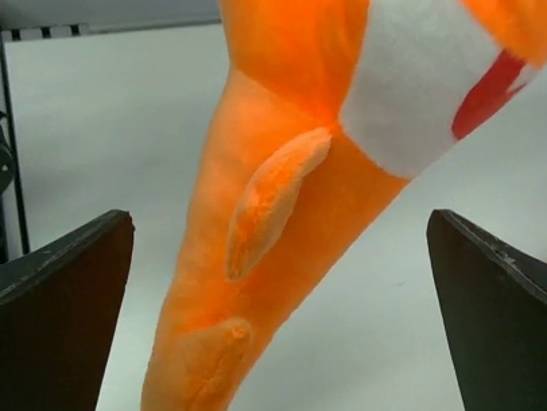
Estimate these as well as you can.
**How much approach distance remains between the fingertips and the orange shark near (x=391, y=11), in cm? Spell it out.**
Two centimetres

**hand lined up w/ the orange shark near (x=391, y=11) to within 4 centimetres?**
Nope

